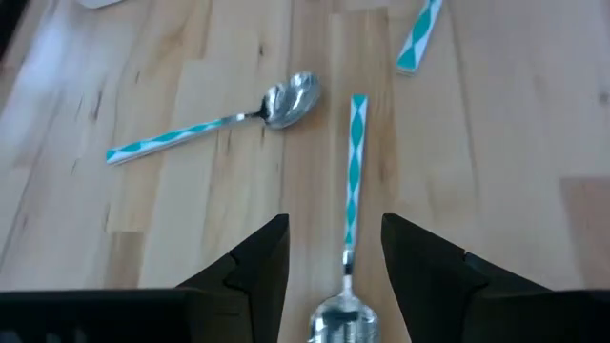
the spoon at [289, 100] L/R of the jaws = left
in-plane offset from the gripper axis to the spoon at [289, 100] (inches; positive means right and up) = (-0.9, 1.2)
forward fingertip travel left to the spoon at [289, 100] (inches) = 4.8
